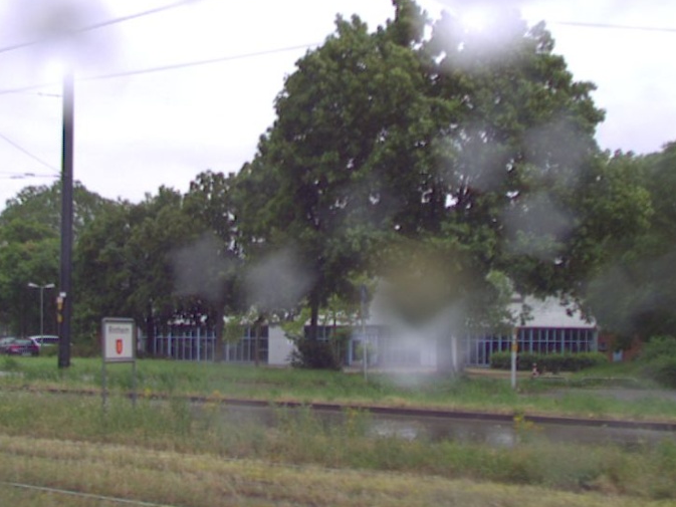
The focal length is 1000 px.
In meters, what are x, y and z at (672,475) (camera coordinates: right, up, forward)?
(3.36, -2.20, 10.39)

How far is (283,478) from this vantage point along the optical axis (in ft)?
33.6

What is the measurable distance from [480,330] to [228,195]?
124ft

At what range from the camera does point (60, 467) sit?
34.9ft

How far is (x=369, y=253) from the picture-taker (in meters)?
30.2

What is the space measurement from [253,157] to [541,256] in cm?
1373

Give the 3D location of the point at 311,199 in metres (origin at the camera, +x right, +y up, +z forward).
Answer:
(-0.93, 1.77, 34.58)

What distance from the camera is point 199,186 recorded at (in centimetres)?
4916

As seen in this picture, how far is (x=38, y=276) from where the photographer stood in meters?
67.7

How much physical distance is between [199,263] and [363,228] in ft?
59.0

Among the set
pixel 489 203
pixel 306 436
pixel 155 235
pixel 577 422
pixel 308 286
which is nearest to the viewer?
pixel 306 436

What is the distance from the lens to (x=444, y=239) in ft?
100

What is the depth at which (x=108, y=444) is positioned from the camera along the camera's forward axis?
44.9 ft

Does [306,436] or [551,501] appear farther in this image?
[306,436]

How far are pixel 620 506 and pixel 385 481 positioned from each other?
2.41m

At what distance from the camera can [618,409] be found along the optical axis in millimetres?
19376

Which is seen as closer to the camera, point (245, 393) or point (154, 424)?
point (154, 424)

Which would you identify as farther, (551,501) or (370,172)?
(370,172)

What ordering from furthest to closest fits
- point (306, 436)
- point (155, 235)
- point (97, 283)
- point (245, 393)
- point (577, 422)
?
1. point (97, 283)
2. point (155, 235)
3. point (245, 393)
4. point (577, 422)
5. point (306, 436)

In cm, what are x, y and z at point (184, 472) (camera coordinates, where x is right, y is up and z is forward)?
(-169, -234, 1076)

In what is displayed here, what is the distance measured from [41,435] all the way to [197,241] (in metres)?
31.9

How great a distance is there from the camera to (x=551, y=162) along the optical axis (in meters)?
32.6

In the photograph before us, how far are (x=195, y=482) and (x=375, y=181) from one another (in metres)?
21.8
